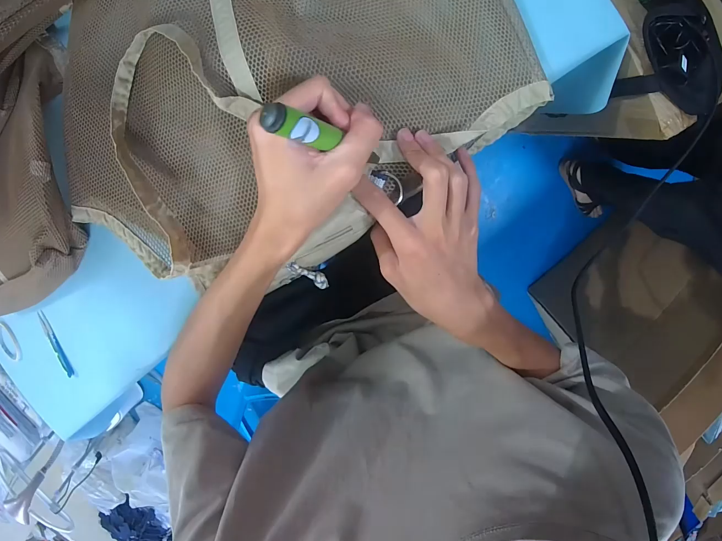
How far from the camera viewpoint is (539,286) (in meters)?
1.072

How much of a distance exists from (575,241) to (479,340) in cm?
101.8

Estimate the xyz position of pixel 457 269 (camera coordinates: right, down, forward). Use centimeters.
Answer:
(8.5, -0.1, 28.8)

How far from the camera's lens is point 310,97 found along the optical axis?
0.648 feet

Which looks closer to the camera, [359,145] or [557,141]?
[359,145]

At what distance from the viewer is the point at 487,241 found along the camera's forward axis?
1.069 m

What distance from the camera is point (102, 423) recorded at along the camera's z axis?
64.9 cm

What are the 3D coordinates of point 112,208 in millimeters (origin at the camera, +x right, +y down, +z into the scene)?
(-252, -67, 273)

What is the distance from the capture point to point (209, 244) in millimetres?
302

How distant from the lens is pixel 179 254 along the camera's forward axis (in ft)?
0.858

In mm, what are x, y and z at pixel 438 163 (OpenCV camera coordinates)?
(59, -81, 242)

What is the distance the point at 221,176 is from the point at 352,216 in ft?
0.414

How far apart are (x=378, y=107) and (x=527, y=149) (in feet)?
3.130

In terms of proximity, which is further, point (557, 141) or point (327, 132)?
point (557, 141)

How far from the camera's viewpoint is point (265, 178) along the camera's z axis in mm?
224

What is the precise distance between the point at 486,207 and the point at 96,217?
1.022 meters

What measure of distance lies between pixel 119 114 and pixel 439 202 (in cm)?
30.6

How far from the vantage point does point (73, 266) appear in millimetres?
293

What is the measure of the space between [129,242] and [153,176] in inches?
2.95

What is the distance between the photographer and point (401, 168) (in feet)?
0.912
